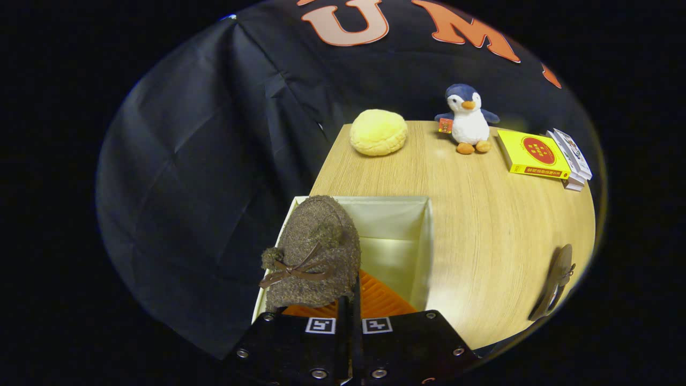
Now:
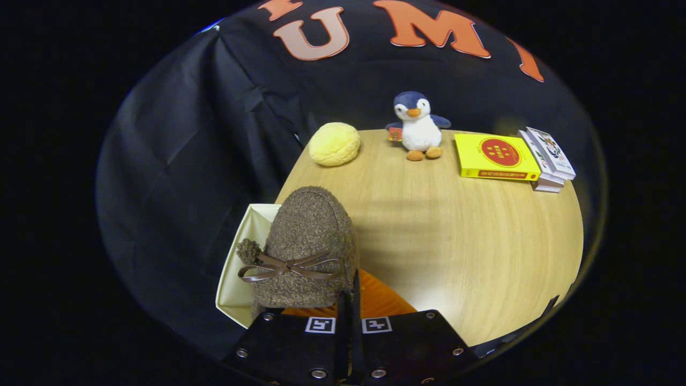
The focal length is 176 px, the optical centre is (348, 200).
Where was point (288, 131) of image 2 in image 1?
[312, 120]
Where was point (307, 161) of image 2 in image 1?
[344, 150]
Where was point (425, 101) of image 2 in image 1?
[477, 94]
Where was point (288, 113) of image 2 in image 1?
[313, 101]
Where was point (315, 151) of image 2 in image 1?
[361, 138]
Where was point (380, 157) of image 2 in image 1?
[428, 149]
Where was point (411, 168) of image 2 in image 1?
[462, 162]
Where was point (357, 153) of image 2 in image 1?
[404, 143]
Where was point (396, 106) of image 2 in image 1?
[450, 97]
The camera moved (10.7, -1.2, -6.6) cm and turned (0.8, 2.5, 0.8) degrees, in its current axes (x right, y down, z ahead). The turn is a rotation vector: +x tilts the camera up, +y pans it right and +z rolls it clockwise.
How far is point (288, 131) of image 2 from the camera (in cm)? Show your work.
Same point in image 1: (312, 120)
Lens distortion: too large to triangulate
Depth by eye ≈ 83.4 cm
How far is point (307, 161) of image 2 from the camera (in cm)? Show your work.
Same point in image 1: (344, 150)
Lens distortion: too large to triangulate
Depth by eye ≈ 61.4 cm
